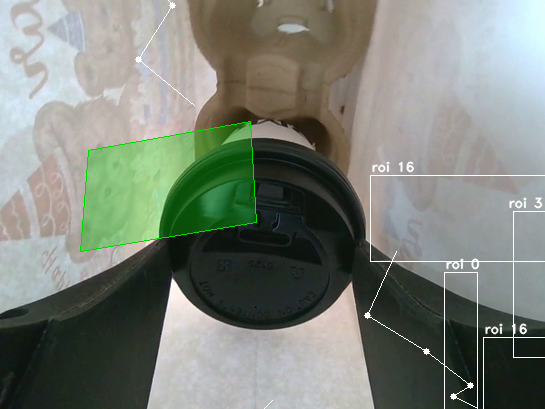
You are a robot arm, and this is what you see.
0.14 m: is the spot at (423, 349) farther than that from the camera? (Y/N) N
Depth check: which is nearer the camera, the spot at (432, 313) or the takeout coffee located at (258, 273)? the spot at (432, 313)
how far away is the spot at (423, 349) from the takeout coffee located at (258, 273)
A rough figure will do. 0.07 m
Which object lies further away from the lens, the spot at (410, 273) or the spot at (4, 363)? the spot at (410, 273)
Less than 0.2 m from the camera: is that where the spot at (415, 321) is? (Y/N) Y
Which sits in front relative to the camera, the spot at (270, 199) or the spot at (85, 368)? the spot at (85, 368)
